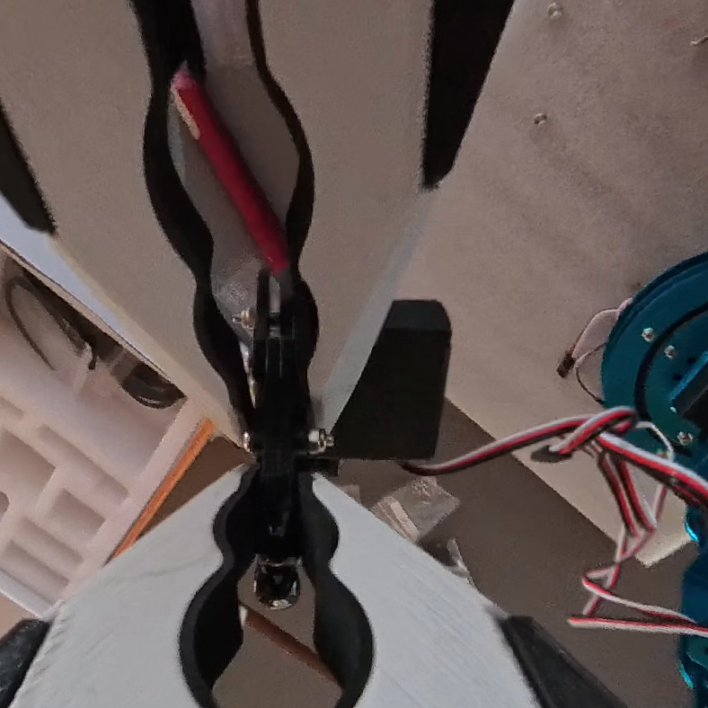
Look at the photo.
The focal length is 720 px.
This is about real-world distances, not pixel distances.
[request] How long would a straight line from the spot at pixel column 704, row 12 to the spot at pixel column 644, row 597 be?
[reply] 0.362 m
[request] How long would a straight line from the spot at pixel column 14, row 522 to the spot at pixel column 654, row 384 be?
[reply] 0.467 m
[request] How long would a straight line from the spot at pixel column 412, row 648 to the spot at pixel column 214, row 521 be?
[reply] 0.041 m
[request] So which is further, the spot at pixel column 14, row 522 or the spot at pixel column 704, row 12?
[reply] the spot at pixel column 14, row 522
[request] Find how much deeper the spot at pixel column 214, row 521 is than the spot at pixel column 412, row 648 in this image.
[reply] 0.026 m
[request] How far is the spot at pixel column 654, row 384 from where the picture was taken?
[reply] 0.405 m
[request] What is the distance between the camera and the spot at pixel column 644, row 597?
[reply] 0.536 m
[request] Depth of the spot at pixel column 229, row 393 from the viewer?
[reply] 0.149 m
